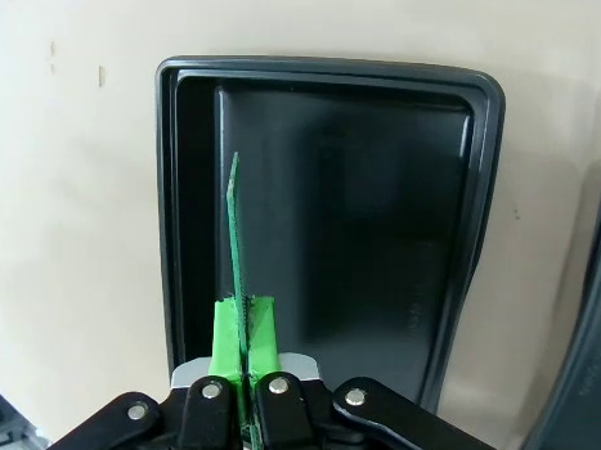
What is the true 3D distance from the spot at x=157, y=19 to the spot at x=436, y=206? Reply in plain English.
Looks like 16.5 centimetres.
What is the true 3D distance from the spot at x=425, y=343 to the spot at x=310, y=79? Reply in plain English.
Looks like 11.9 centimetres.
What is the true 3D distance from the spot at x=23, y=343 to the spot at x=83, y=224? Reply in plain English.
Looks like 20.8 centimetres.
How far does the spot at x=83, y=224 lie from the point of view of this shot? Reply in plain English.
Roughly 29.1 centimetres.
